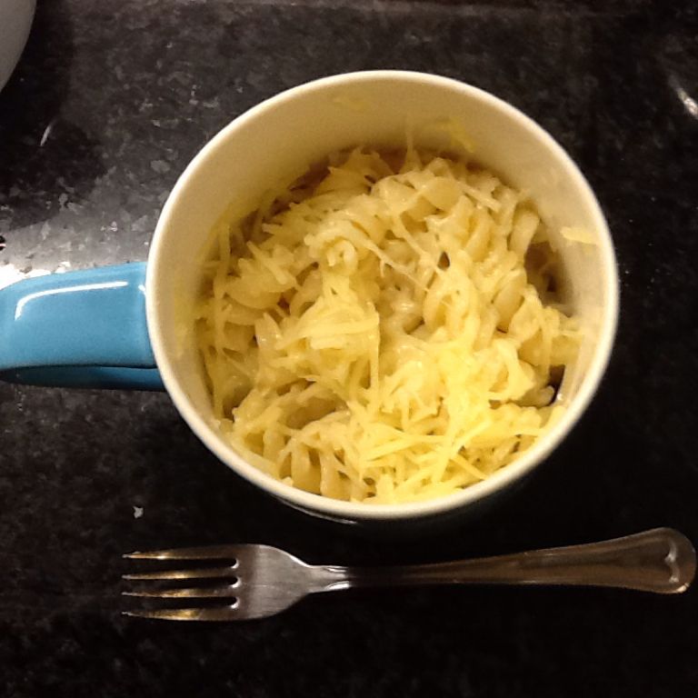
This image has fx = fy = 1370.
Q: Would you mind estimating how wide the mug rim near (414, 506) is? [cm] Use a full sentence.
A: Side to side, the width of the mug rim near (414, 506) is about 11.8 centimetres.
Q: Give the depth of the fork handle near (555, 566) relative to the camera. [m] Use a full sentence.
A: The z-distance from the camera to the fork handle near (555, 566) is 0.426 metres.
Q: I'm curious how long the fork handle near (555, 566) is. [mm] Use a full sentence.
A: In real life, the fork handle near (555, 566) is about 115 millimetres long.
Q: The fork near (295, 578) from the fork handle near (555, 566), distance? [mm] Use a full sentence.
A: Between the fork near (295, 578) and the fork handle near (555, 566), the distance is 81 millimetres.
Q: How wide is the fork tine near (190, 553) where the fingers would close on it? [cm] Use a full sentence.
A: To fit around the fork tine near (190, 553), the fingers should spread 0.3 centimetres.
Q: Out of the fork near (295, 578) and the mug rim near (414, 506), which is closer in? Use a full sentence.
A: Comparing how far the fork near (295, 578) and the mug rim near (414, 506) are from the camera, the nearer is the mug rim.
